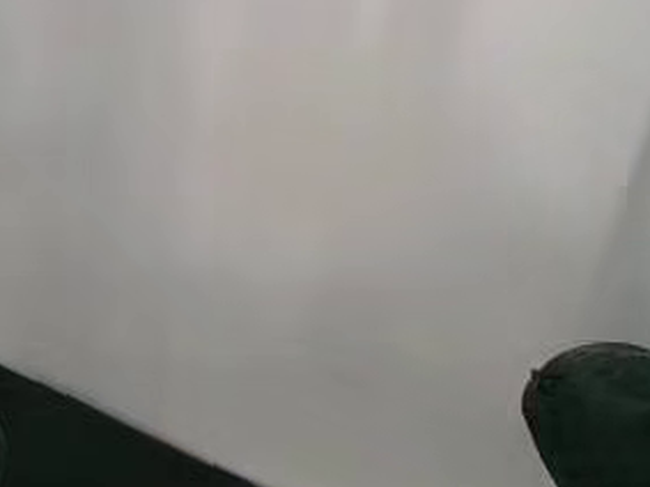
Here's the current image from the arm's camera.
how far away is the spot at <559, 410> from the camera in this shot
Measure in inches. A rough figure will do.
4

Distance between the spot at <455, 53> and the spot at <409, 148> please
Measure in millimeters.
45

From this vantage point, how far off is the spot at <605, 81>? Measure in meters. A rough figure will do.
0.38

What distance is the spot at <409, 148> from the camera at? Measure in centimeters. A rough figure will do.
42

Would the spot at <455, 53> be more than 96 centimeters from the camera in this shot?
No

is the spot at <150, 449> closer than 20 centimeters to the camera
No

